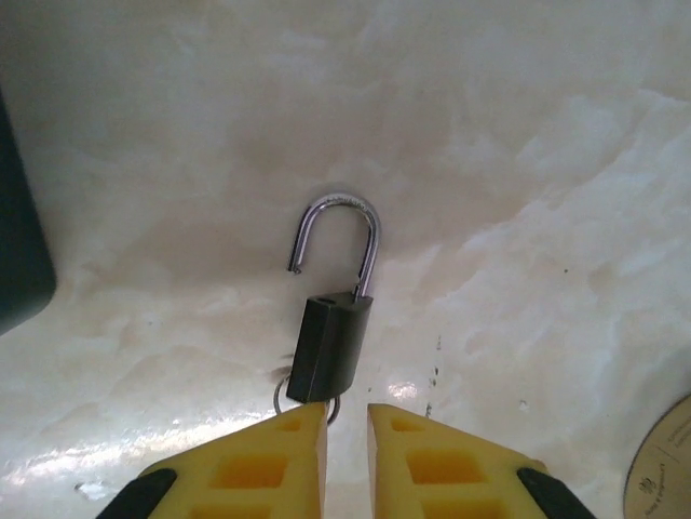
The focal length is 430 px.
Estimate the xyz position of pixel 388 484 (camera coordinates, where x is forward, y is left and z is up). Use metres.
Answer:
(0.062, -0.006, -0.032)

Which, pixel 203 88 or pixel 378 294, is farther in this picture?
pixel 378 294

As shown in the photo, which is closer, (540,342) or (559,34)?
(559,34)

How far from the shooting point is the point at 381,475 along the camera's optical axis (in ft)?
0.217

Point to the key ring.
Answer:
(278, 390)

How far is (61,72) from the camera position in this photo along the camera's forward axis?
112 millimetres

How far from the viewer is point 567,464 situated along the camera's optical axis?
0.176 metres

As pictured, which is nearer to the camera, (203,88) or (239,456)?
(239,456)

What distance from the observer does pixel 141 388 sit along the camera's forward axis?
13.3 centimetres

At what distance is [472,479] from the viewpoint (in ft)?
0.222

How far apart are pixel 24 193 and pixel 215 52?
6.4cm

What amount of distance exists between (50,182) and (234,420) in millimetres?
91

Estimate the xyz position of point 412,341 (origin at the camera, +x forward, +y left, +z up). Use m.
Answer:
(0.149, -0.024, -0.027)

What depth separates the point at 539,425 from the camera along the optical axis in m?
0.169

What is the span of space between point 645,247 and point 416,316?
9.6 centimetres

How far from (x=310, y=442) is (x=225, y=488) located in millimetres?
15

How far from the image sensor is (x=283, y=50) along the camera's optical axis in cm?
12.2

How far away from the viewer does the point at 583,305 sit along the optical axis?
0.532ft

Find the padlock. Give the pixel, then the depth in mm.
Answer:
[329, 348], 127 mm
